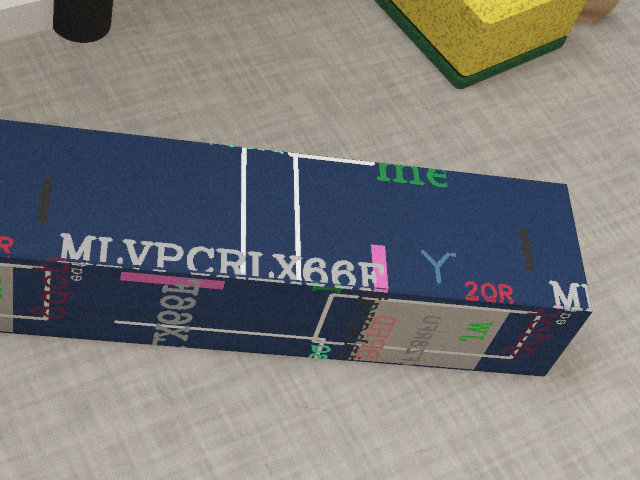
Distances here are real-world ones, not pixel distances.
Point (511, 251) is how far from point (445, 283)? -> Estimated: 2.5 centimeters.
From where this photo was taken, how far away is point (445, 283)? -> Depth: 31.9 centimeters.
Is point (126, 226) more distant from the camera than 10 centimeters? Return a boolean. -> true
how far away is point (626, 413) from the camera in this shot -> It's roughly 35.4 centimeters from the lens.
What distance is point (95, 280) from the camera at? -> Point (95, 280) sits about 30.5 centimeters away.
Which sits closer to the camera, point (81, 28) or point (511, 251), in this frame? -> point (511, 251)
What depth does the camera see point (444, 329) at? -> Estimated at 33.1 centimeters.
